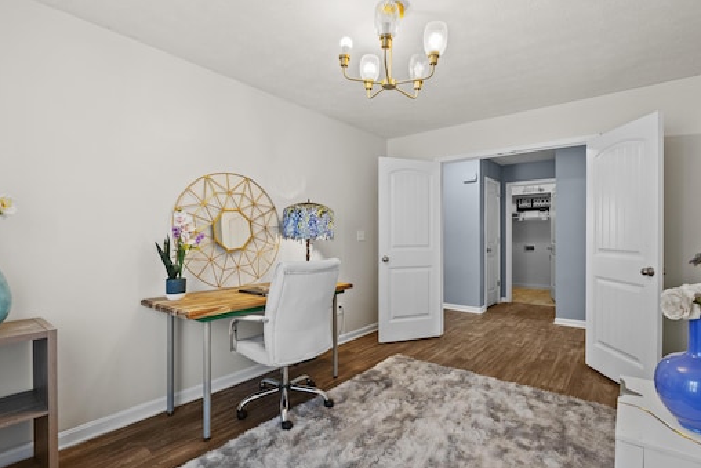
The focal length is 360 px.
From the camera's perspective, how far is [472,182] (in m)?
5.27

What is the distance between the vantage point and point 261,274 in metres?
3.12

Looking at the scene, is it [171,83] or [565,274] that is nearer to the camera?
[171,83]

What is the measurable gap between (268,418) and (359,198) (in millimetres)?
2477

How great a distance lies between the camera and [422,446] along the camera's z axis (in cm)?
190

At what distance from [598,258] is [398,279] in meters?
1.88

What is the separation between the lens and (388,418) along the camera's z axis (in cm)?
219

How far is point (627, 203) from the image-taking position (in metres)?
2.57

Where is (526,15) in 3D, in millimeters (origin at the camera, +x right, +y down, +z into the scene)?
(993, -1223, 1954)

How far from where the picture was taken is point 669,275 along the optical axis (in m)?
2.73

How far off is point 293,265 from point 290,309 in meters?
0.28

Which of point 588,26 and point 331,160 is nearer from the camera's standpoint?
point 588,26

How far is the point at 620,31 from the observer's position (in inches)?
81.7

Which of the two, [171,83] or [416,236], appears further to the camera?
[416,236]

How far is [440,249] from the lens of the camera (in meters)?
3.97

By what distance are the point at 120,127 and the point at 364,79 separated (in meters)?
1.54

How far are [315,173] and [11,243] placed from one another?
88.3 inches

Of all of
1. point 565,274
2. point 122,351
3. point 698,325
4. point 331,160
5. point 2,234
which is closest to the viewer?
point 698,325

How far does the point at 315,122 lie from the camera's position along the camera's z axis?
141 inches

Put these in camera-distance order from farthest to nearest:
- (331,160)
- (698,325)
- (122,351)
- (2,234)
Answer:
(331,160) → (122,351) → (2,234) → (698,325)

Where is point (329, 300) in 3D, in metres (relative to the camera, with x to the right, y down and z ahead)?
(-0.13, 0.43, 2.31)

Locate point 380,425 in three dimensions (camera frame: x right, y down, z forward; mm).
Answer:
(185, 1149, 2114)

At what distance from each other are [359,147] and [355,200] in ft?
2.10
